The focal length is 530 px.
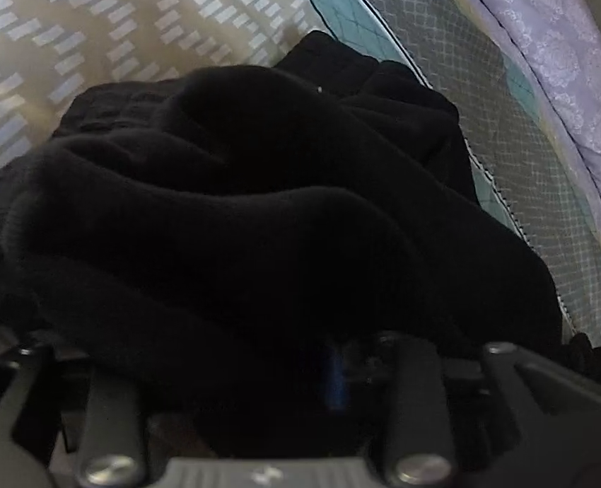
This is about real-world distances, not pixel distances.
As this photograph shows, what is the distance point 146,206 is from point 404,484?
0.206 feet

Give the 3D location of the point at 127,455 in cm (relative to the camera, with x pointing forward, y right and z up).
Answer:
(6.5, -2.3, -2.9)

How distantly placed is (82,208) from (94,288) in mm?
14

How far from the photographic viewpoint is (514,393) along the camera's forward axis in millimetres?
81

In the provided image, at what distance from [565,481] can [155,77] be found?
186 millimetres

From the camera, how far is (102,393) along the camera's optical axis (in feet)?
0.264

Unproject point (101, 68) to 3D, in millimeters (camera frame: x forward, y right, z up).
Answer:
(171, -71, 61)

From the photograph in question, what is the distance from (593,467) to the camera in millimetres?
58

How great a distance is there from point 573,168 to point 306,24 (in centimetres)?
60.7

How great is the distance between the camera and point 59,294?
82 millimetres

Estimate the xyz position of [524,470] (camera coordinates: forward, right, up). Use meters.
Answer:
(0.060, 0.029, -0.030)

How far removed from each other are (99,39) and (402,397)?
16.2 centimetres

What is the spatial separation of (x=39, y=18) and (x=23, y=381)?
0.132 metres

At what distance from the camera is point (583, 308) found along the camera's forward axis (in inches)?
21.78

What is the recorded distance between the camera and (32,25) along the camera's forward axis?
151 mm

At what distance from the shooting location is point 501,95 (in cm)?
53.7

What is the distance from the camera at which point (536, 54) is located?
770 millimetres

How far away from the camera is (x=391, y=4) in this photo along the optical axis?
15.21 inches
